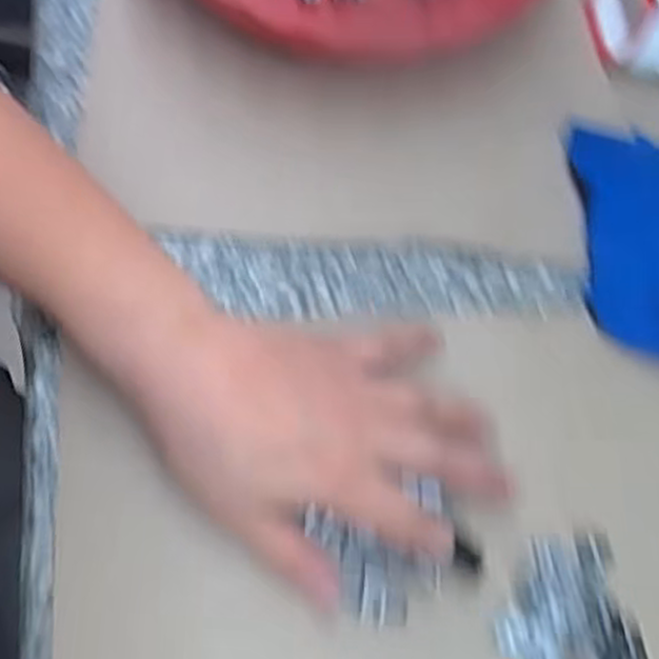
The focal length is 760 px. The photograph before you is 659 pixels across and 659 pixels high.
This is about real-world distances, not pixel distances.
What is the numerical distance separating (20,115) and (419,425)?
0.682ft

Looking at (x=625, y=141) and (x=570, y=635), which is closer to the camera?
(x=570, y=635)

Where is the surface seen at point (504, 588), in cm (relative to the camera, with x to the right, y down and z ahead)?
(6.8, 10.2, 34.4)

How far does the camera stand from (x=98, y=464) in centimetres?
32.9

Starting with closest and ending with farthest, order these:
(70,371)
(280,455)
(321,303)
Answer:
(280,455), (70,371), (321,303)

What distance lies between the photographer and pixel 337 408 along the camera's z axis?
0.306 m

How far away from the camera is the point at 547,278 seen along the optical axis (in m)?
0.399

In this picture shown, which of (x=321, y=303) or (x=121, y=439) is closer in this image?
(x=121, y=439)

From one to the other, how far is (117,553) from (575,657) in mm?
189

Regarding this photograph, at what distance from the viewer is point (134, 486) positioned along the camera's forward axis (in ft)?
1.087

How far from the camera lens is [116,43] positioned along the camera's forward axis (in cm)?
39.5

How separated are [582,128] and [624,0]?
0.113 m

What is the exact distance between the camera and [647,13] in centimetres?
42.6

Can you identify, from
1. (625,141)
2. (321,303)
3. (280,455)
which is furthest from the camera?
(625,141)

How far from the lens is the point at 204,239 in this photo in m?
0.359

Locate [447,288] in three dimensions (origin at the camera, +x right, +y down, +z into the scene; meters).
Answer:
(0.056, -0.022, 0.387)

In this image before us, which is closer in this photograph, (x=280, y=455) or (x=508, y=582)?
(x=280, y=455)

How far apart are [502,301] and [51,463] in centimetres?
22.5

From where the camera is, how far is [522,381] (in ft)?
1.270

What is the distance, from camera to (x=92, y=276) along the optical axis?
282mm

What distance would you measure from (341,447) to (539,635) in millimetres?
117

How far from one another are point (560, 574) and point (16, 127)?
291mm

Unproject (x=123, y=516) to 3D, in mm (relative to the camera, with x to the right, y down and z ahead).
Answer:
(-89, 78, 332)
